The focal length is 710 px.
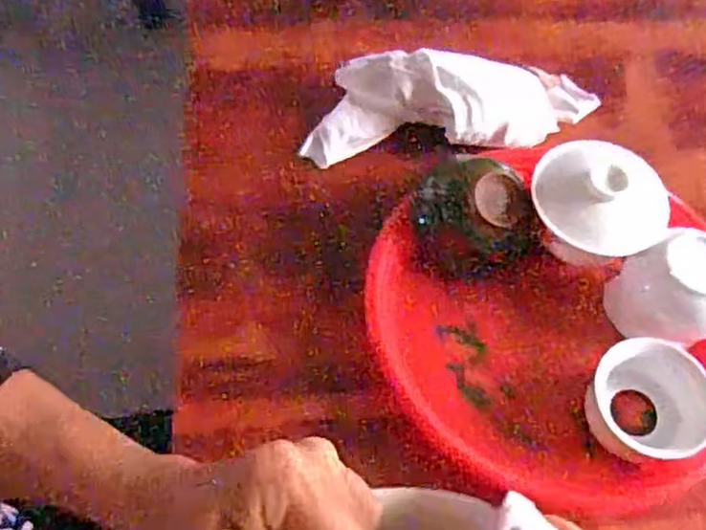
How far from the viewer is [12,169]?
2170 millimetres

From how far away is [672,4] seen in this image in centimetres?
66.8

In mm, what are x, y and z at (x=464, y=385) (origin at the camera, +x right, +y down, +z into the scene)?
(74, 79, 471)

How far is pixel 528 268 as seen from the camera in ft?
1.616

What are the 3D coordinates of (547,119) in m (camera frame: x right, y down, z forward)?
(0.156, -0.117, 0.572)

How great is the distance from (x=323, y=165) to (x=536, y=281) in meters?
0.182

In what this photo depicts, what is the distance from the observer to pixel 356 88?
0.558m

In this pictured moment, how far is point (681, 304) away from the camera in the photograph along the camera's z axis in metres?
0.445

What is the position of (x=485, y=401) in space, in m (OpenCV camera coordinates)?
(0.087, 0.090, 0.469)

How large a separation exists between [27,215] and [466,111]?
6.384 ft

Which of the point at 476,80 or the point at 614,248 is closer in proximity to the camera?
the point at 614,248

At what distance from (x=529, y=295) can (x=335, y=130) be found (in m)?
0.199

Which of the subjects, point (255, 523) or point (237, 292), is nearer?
point (255, 523)

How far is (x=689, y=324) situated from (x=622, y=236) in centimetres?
7.0

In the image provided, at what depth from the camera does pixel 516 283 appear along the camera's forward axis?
1.611ft

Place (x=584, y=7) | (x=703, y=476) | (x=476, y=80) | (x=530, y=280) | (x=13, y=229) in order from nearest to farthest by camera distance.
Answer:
(x=703, y=476), (x=530, y=280), (x=476, y=80), (x=584, y=7), (x=13, y=229)

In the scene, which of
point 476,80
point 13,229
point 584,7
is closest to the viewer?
point 476,80

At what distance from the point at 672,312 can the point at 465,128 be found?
19.5cm

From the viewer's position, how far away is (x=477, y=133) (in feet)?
1.754

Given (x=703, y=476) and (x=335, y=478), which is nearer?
(x=335, y=478)

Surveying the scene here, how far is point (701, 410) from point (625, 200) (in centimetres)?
13.8

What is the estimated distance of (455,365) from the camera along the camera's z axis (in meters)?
0.475

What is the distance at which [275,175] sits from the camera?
0.564 meters
